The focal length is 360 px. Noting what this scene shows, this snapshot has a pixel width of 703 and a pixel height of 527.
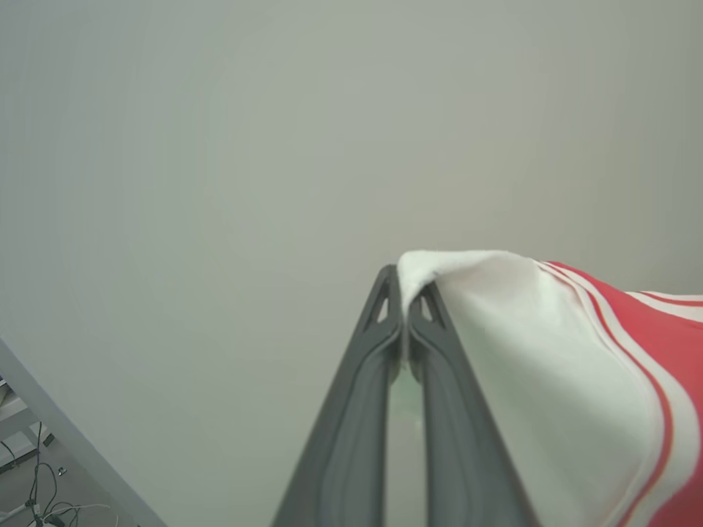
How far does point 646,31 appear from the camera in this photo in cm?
39.2

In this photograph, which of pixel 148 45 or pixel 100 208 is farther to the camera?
pixel 100 208

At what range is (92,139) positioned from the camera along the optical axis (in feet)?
1.120

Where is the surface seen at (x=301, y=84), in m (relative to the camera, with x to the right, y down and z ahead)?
(-0.050, -0.179, 0.355)

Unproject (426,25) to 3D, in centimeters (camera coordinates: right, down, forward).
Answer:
(7.9, -25.2, 35.8)

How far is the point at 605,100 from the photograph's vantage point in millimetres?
411

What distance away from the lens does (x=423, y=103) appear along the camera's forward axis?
0.378m

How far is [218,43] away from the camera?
335 mm

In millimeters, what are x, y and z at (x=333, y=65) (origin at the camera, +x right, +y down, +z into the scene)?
(-18, -200, 354)

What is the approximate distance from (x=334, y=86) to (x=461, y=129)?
0.150 metres

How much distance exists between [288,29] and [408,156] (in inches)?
6.72

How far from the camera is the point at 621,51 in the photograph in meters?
0.396

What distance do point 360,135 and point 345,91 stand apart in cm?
4.5

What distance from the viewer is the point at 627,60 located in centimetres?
40.0

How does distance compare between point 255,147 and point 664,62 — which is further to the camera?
point 664,62

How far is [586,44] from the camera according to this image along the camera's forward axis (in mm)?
388

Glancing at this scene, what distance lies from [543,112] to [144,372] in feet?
1.818

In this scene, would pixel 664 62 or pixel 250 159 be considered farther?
pixel 664 62

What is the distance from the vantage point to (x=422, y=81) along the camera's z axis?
0.371 m

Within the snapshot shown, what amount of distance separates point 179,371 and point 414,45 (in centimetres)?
44.0

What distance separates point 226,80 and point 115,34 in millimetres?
99
